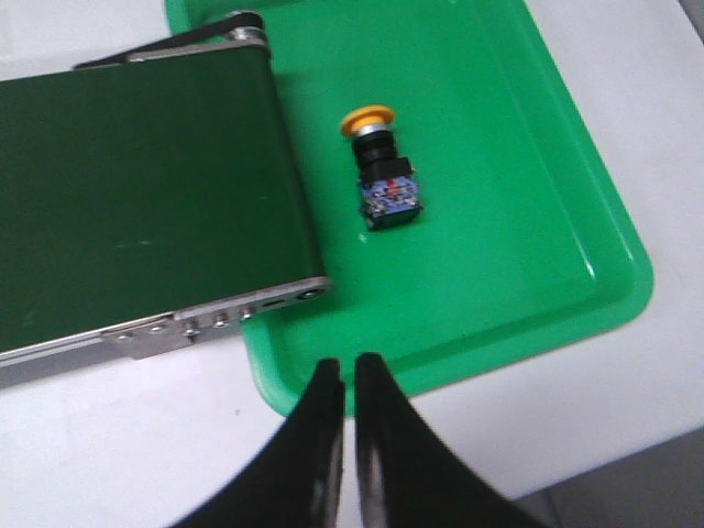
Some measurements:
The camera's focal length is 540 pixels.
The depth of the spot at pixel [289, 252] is 28.1 centimetres.
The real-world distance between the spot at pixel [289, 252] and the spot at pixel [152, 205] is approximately 7.4 centimetres.
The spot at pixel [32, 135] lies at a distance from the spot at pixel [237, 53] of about 11.9 centimetres.
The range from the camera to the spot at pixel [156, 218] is 27.8 centimetres.
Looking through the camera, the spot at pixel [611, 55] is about 45.4 centimetres away.
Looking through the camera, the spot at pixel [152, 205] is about 28.0 centimetres away.
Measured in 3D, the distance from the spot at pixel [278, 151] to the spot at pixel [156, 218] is 7.5 centimetres.
